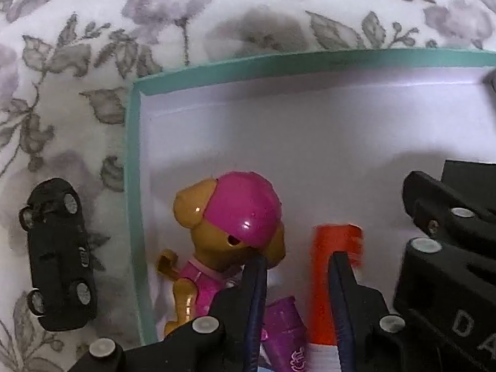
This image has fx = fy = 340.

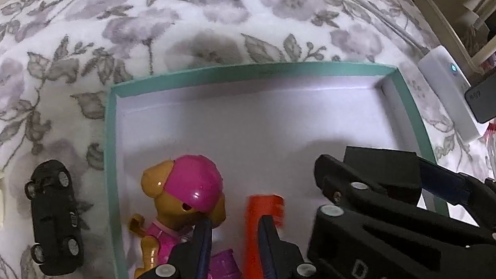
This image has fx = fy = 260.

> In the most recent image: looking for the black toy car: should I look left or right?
Left.
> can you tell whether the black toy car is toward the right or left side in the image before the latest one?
Left.
